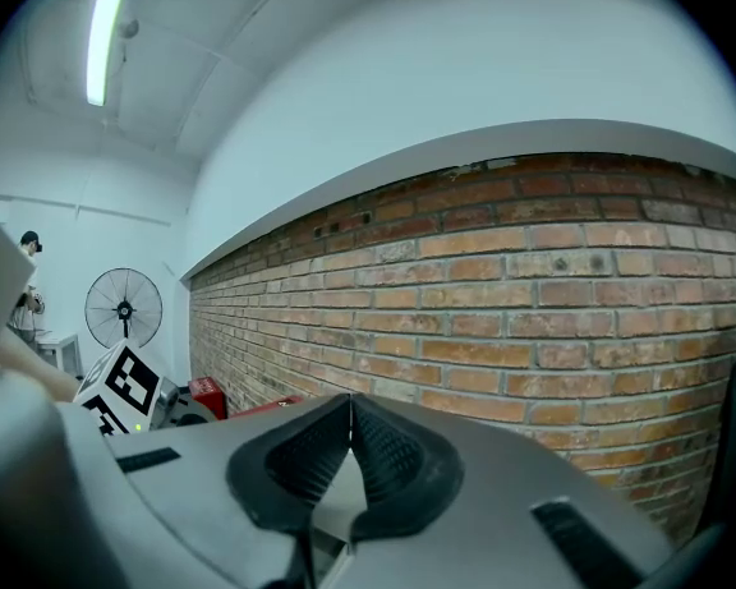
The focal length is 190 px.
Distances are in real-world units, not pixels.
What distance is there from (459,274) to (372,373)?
321 mm

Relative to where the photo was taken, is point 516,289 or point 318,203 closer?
point 516,289

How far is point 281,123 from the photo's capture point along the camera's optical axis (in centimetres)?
60.5

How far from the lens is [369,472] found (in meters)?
0.081

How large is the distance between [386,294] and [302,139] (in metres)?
0.560

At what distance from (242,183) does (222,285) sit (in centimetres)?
69.1

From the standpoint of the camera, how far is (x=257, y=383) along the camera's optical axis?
0.772 meters

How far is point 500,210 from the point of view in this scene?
13.74 inches

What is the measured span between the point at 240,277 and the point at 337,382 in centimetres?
79.9

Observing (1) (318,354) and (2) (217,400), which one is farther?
(2) (217,400)

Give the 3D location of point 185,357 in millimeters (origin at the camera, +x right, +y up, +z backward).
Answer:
(-2085, -734, -1634)

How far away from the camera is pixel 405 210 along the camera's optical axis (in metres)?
0.466

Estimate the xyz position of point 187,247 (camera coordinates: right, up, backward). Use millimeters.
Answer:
(-1802, 476, -1447)

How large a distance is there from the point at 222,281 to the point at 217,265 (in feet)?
0.695

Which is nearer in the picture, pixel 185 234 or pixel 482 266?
pixel 482 266

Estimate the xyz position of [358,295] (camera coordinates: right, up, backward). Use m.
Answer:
(-0.026, -0.004, -0.522)

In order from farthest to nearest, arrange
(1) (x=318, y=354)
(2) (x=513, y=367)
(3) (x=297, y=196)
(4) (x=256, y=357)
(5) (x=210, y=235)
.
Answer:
(5) (x=210, y=235) > (4) (x=256, y=357) > (1) (x=318, y=354) > (3) (x=297, y=196) > (2) (x=513, y=367)

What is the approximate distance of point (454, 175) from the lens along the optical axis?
402mm

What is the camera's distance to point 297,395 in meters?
0.623

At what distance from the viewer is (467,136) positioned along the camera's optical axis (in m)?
0.271

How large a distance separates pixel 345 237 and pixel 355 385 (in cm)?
42.8

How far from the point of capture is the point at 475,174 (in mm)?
374

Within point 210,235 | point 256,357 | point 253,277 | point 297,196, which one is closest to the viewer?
point 297,196
